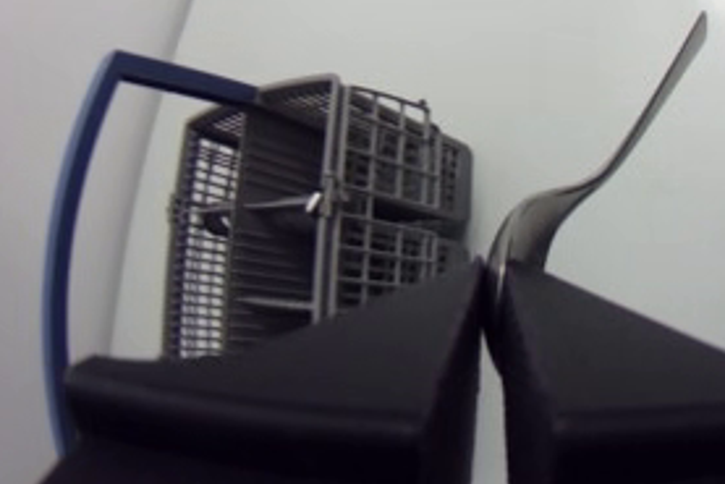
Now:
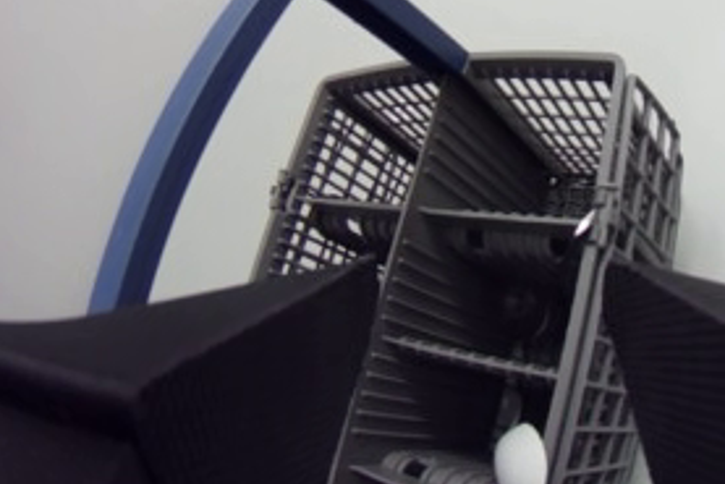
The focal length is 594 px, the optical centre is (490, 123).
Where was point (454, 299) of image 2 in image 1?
[291, 263]
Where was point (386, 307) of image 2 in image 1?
[236, 278]
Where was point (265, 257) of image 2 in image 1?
[171, 259]
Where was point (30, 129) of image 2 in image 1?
[12, 194]
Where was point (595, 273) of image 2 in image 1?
[328, 236]
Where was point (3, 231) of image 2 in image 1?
[11, 283]
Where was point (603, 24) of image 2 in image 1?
[413, 12]
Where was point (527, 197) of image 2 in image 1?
hidden
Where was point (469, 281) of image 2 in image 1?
[303, 248]
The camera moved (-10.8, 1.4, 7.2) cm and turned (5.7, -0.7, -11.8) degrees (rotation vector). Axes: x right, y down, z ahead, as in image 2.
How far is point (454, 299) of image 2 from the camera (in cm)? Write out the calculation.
Same point in image 1: (291, 263)
Lens distortion: too large to triangulate
Estimated depth ~ 23.1 cm
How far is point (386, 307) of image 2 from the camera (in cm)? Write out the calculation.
Same point in image 1: (236, 278)
Lens distortion: too large to triangulate
Estimated depth ~ 20.0 cm
